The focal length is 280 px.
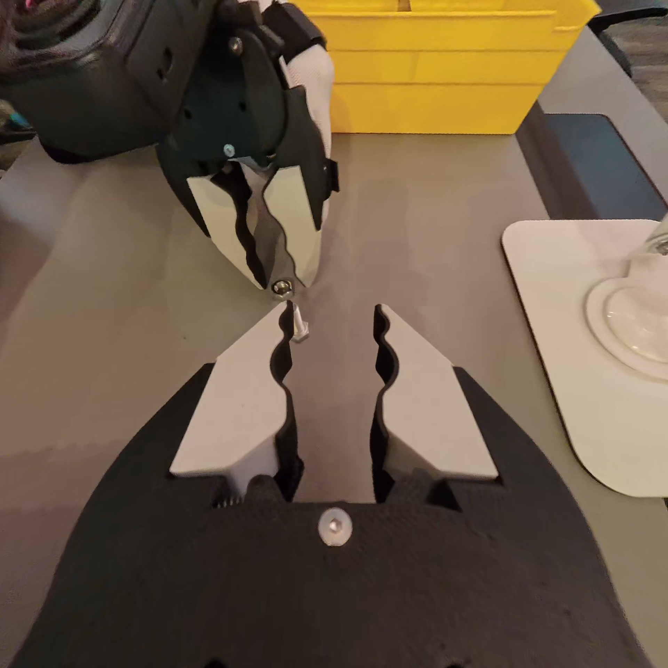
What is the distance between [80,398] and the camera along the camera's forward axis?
0.203 metres

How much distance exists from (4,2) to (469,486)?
0.461 meters

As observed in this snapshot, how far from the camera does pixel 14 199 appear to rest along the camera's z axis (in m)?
0.292

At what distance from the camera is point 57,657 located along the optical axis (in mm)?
39

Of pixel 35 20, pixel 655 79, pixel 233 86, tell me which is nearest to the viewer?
pixel 35 20

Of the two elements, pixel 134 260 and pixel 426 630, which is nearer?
pixel 426 630

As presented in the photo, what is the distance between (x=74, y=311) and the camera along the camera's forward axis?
23.4 centimetres

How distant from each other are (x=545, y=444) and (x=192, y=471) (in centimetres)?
21.6

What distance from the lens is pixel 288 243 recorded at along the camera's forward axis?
0.194 meters

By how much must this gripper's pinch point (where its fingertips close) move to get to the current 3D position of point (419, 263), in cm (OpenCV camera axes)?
(7.6, -4.9, 10.0)

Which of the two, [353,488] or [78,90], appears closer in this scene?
[78,90]

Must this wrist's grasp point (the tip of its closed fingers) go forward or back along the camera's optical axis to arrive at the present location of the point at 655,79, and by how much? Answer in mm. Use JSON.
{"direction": "forward", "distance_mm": 1563}

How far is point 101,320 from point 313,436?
199 mm

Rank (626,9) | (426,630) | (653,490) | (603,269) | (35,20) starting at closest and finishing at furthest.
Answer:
(426,630) → (35,20) → (653,490) → (603,269) → (626,9)

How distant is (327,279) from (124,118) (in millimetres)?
178

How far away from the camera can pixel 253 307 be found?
0.770 feet

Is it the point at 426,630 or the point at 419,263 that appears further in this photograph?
the point at 419,263

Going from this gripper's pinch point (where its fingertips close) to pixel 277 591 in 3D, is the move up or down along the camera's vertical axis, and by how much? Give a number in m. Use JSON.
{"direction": "down", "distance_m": 0.054}

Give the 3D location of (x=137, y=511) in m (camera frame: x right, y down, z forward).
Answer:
(-0.038, 0.035, 0.055)

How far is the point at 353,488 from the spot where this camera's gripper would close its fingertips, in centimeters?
11.5

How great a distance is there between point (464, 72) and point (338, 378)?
0.321 meters

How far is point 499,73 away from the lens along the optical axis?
0.273 meters

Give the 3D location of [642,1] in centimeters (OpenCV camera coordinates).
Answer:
(78.4, -84.6, 71.3)

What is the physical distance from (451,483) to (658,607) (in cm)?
20.8

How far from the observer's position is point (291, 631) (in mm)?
39

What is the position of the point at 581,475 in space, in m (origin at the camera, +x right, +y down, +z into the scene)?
(0.157, 0.090, 0.178)

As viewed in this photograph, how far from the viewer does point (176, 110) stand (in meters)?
0.086
